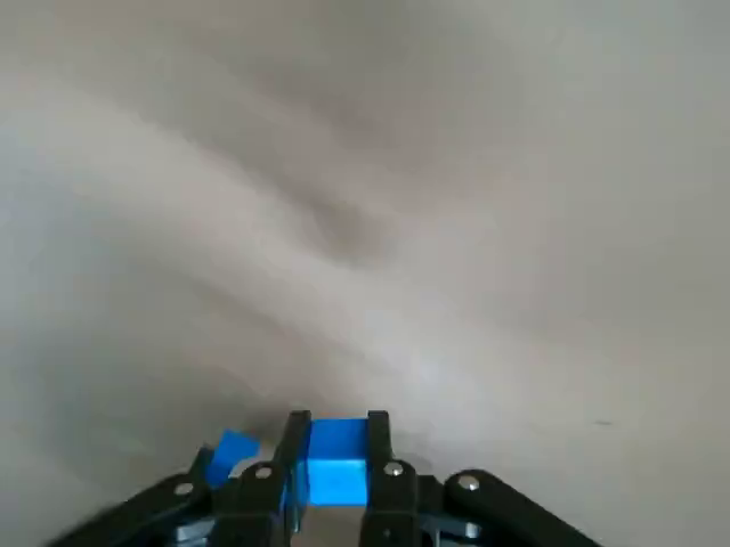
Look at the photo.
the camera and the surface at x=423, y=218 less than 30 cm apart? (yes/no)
yes
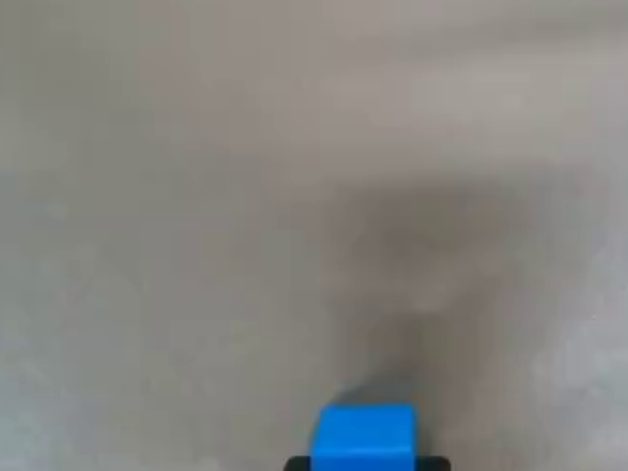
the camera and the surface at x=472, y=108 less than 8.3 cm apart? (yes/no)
no
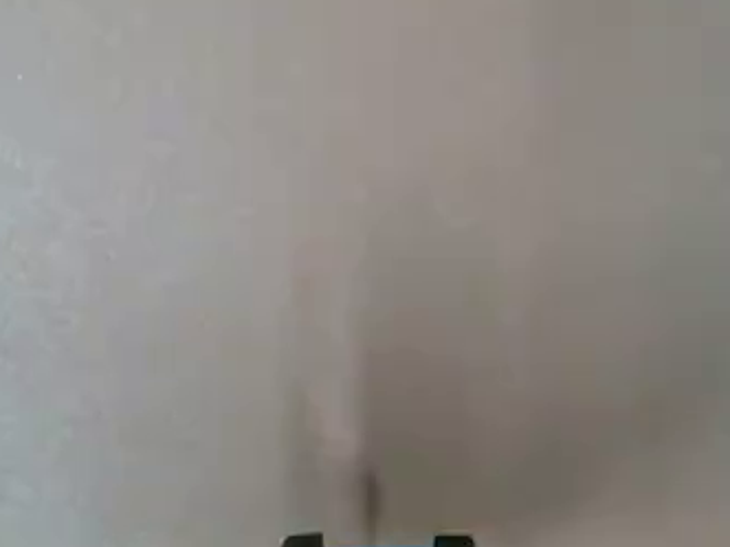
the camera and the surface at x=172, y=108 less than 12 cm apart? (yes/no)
no
